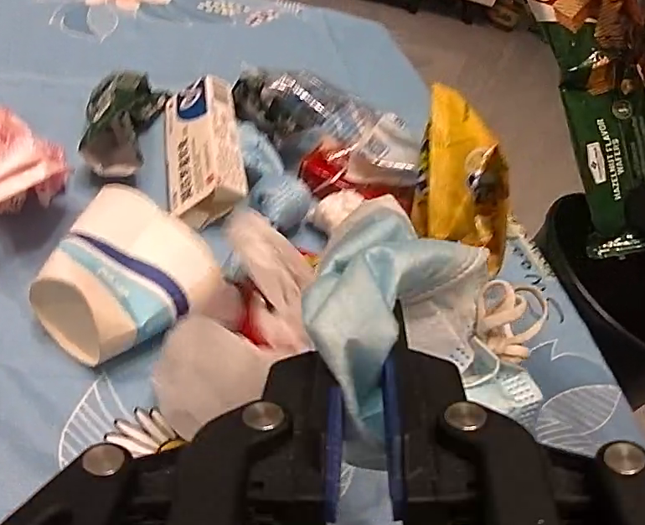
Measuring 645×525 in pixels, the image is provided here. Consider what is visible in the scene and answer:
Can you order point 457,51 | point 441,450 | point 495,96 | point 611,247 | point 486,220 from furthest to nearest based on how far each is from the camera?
1. point 457,51
2. point 495,96
3. point 486,220
4. point 611,247
5. point 441,450

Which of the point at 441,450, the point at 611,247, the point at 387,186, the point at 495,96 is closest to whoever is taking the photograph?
the point at 441,450

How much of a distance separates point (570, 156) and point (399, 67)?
1227 millimetres

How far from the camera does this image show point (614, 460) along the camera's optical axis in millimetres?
63

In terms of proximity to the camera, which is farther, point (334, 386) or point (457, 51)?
point (457, 51)

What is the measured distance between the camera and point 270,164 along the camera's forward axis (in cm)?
33.8

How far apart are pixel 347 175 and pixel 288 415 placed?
285mm

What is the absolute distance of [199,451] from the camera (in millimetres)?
72

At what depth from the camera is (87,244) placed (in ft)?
0.765

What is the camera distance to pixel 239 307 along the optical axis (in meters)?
0.275

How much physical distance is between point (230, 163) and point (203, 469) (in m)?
0.266

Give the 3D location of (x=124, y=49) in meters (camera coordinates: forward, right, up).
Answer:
(0.426, -0.190, 0.192)

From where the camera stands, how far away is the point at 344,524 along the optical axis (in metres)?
0.221

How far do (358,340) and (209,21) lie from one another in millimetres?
513

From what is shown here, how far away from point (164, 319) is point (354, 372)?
0.162 metres

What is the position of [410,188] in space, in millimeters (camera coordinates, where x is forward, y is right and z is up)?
(357, 62, 52)

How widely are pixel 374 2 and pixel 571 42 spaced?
6.717ft

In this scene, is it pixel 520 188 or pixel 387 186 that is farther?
pixel 520 188

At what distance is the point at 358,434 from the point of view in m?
0.111

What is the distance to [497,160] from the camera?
0.971 feet

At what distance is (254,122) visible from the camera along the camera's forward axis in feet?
1.169

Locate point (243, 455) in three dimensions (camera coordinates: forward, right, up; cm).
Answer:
(7.2, -1.2, -2.9)
